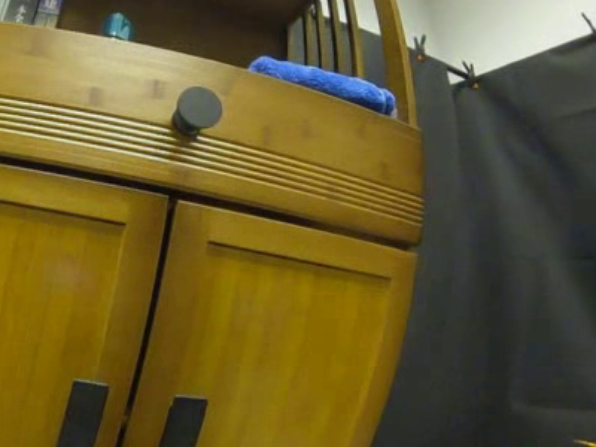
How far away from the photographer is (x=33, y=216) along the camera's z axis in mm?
331

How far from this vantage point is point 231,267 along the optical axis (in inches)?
15.90

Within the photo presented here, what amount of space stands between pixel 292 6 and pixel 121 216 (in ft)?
2.148

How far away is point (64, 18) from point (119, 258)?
0.580 meters

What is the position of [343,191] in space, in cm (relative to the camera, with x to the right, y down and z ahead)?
(4.5, -3.3, 46.0)

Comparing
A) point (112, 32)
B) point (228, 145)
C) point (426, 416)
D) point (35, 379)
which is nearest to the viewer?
point (35, 379)

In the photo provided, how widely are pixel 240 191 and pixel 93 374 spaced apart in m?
0.215

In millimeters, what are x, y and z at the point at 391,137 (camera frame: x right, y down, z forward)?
(106, -98, 502)

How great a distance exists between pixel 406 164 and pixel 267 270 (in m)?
0.204

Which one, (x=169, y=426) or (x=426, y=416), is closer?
(x=169, y=426)

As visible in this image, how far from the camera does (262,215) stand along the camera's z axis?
43.0 centimetres

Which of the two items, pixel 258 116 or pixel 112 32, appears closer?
pixel 258 116

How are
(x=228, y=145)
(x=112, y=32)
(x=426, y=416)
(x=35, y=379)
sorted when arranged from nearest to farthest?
(x=35, y=379) → (x=228, y=145) → (x=112, y=32) → (x=426, y=416)

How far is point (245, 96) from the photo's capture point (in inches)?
16.83

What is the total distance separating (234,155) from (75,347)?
0.751 feet

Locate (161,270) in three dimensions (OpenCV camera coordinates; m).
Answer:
(-0.111, 0.044, 0.378)

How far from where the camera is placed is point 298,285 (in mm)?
435

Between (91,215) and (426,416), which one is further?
(426,416)

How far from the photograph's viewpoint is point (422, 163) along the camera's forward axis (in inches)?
20.41

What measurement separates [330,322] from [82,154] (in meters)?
0.283

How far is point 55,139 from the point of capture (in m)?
0.342

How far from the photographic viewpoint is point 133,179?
0.370 m

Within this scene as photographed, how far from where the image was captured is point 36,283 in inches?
12.92
